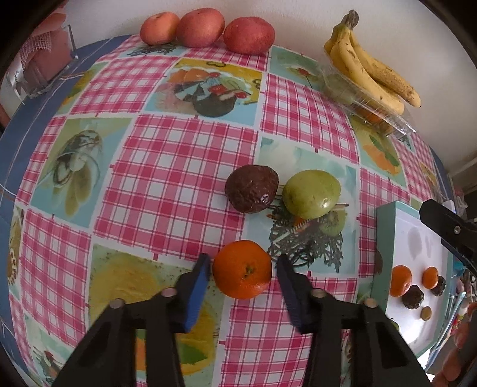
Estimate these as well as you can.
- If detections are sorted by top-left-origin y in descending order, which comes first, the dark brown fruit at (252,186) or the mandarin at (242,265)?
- The mandarin
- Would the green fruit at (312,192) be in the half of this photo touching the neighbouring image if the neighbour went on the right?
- Yes
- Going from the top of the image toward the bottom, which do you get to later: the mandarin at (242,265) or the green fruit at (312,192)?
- The mandarin
